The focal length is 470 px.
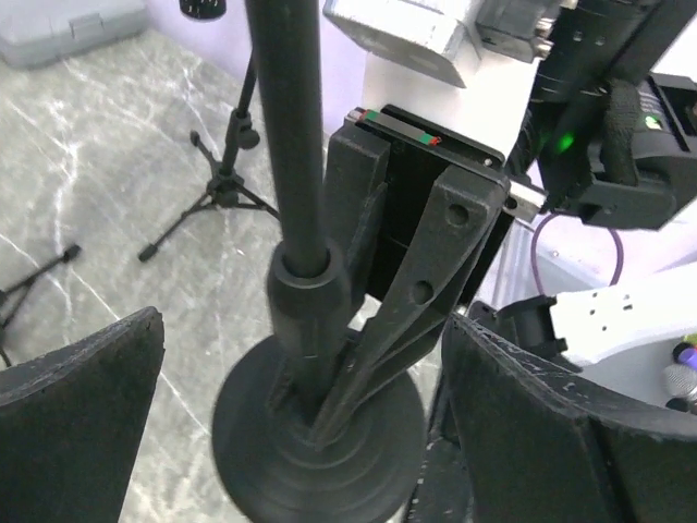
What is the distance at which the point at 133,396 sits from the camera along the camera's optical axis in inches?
4.90

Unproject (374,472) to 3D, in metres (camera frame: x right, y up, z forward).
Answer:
(0.012, -0.099, 0.221)

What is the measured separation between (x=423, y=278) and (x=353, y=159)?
0.162 ft

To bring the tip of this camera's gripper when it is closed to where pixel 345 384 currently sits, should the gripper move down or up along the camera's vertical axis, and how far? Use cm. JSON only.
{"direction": "down", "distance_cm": 3.0}

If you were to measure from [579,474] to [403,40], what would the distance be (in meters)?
0.112

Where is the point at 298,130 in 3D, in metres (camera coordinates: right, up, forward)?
(-0.009, 0.024, 0.086)

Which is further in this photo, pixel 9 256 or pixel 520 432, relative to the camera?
pixel 9 256

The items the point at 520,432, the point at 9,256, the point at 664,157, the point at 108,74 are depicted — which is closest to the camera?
the point at 520,432

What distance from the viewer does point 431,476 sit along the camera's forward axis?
507mm

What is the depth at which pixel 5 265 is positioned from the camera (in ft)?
1.440

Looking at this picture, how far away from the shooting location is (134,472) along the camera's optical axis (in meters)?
0.400

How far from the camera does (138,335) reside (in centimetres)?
12.7

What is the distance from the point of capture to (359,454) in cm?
22.1

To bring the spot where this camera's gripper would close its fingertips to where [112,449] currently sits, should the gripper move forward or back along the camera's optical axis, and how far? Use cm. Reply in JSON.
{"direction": "back", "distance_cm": 3.7}

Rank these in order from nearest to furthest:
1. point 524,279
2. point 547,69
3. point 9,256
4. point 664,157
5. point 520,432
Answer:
point 520,432 → point 547,69 → point 664,157 → point 9,256 → point 524,279

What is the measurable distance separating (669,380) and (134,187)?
78.2 cm

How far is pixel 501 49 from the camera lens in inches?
5.67

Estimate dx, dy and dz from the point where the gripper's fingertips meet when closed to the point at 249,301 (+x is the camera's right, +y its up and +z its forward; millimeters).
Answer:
(-97, -26, 377)

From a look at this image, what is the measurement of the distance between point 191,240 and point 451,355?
0.446 meters

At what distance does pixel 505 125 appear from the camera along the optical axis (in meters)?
0.163

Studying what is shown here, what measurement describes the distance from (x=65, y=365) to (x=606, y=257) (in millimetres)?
821

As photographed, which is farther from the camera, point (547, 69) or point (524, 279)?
point (524, 279)

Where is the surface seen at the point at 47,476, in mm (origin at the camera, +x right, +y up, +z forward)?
(-57, -41, 85)

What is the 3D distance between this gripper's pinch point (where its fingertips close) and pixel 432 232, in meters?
0.054

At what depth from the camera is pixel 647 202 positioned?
23.6 cm

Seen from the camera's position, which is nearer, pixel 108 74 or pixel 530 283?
pixel 108 74

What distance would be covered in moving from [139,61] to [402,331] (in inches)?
24.84
